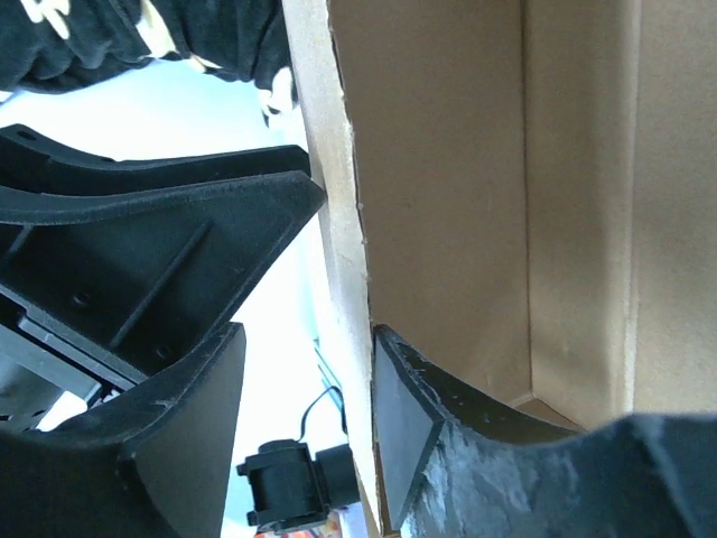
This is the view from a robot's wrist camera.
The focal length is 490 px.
the box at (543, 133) sideways distance from gripper = right: 86 mm
the box forward distance from tips along the tool axis = 71 mm
